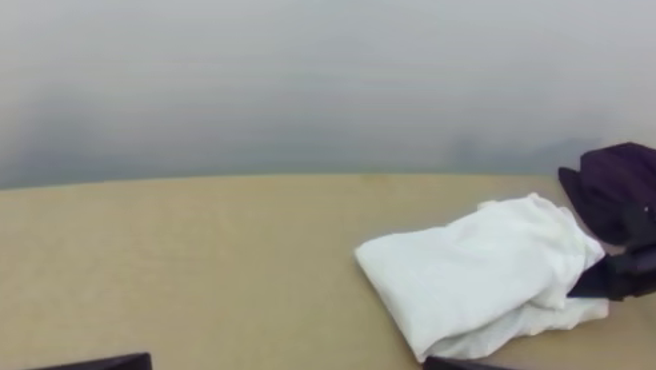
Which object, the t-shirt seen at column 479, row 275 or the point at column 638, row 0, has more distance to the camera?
the point at column 638, row 0
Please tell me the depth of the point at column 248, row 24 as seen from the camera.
61.2cm
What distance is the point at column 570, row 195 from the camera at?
74.8cm
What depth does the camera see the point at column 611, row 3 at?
72.2cm
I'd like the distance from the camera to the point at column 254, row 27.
61.5cm
